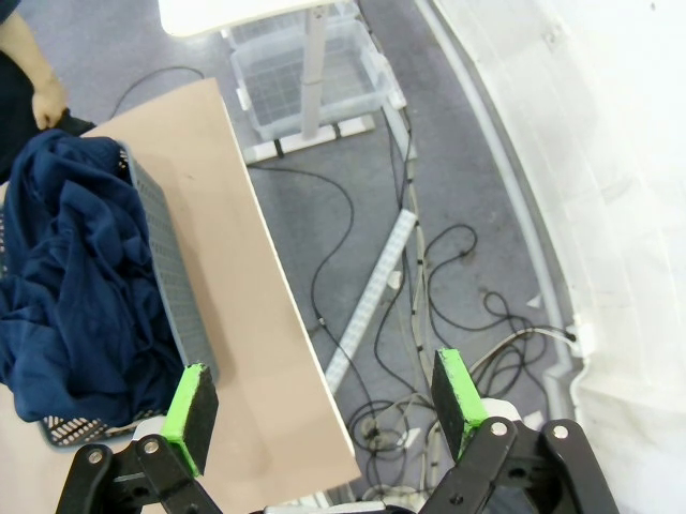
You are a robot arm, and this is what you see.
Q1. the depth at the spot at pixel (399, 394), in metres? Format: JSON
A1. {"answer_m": 1.353}

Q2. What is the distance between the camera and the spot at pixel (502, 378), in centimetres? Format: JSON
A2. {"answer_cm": 137.4}

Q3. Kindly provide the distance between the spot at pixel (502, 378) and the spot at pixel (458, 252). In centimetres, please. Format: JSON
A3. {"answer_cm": 51.9}

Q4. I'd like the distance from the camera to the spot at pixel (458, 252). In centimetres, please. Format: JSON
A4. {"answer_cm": 140.9}

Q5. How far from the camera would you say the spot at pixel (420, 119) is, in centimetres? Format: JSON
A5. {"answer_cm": 144.3}

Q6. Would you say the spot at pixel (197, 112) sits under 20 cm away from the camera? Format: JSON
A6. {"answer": false}

